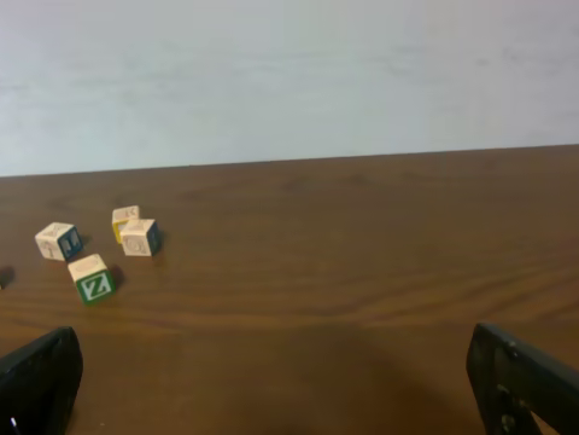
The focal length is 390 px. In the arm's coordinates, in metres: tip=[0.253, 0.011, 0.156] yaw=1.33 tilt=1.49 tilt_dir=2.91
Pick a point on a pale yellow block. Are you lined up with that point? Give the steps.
Pale yellow block: at (46, 237)
Spot straight below the gripper: below the picture
Error right in the picture ≈ -0.244 m
Error up in the picture ≈ 0.278 m
Picture right, in the arm's axes = (cos(yaw), sin(yaw)) = (cos(1.33), sin(1.33)) = (0.238, 0.971)
Picture up, in the arm's axes = (-sin(yaw), cos(yaw)) = (-0.971, 0.238)
Move = error right × picture right + error up × picture up = -0.244 × (0.238, 0.971) + 0.278 × (-0.971, 0.238) = (-0.328, -0.171) m
Target = tip + move = (0.253, 0.011) + (-0.328, -0.171) = (-0.075, -0.160) m
Length of the move = √((-0.328)² + (-0.171)²) = 0.370 m
Lined up (within 0.02 m)? 0.370 ≥ 0.02, so no
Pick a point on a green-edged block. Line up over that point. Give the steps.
Green-edged block: at (97, 284)
Spot straight below the gripper: below the picture
Error right in the picture ≈ -0.173 m
Error up in the picture ≈ 0.218 m
Picture right, in the arm's axes = (cos(yaw), sin(yaw)) = (cos(1.33), sin(1.33)) = (0.238, 0.971)
Picture up, in the arm's axes = (-sin(yaw), cos(yaw)) = (-0.971, 0.238)
Move = error right × picture right + error up × picture up = -0.173 × (0.238, 0.971) + 0.218 × (-0.971, 0.238) = (-0.253, -0.116) m
Target = tip + move = (0.253, 0.011) + (-0.253, -0.116) = (0.000, -0.105) m
Length of the move = √((-0.253)² + (-0.116)²) = 0.278 m
Lined up before the move (within 0.02 m)? 0.278 ≥ 0.02, so no
